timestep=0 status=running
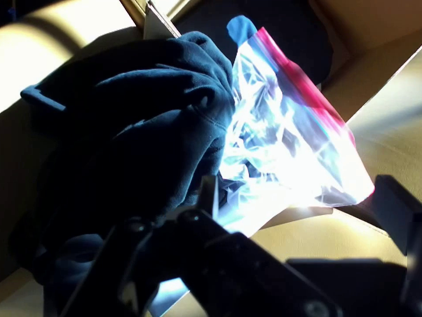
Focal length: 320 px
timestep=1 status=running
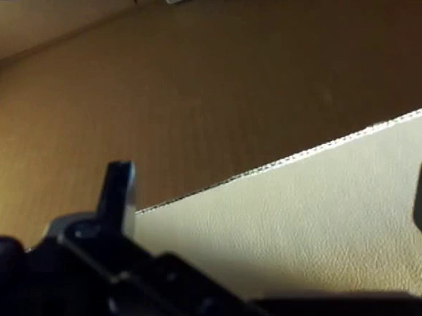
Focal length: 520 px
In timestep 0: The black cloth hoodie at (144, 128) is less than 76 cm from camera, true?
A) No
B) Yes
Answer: B
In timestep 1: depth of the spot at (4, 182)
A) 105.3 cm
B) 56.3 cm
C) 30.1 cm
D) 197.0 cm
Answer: C
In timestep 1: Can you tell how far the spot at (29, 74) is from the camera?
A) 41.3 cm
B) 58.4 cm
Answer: A
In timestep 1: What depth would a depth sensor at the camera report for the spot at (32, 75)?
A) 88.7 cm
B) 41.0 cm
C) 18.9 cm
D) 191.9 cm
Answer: B
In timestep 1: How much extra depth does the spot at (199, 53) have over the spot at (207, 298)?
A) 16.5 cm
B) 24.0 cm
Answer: B
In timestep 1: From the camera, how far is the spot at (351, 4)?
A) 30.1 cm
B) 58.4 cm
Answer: A
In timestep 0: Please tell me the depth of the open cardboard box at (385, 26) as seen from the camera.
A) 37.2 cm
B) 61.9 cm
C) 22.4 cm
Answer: B
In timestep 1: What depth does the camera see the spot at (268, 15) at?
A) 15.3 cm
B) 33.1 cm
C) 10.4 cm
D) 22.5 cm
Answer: B
